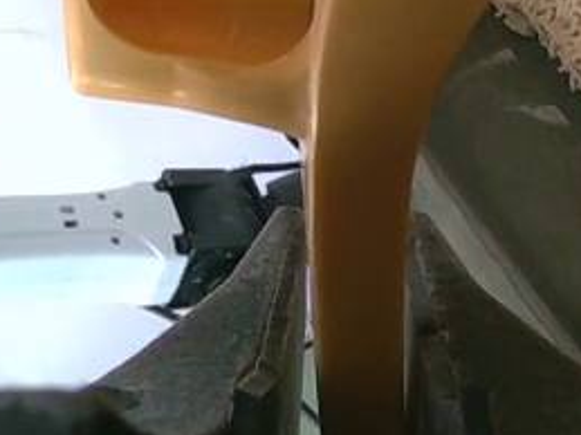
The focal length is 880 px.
The spot at pixel (25, 28): less than 0.4 metres from camera?
A) No B) Yes
-> A
Along the viewing direction, how far away is the scoop handle at (371, 258)?
A) 0.09 metres B) 0.32 metres C) 0.05 metres D) 0.17 metres
-> A
Along the viewing direction, how far away is the spot at pixel (1, 30)?
A) 0.81 metres B) 3.84 metres C) 1.77 metres
-> A
Need depth of the spot at pixel (487, 324) from the camera.
A) 0.10 metres B) 0.21 metres
-> A
What depth would a depth sensor at the camera report for the spot at pixel (366, 267)?
A) 0.09 metres B) 0.40 metres C) 0.19 metres D) 0.04 metres
-> A
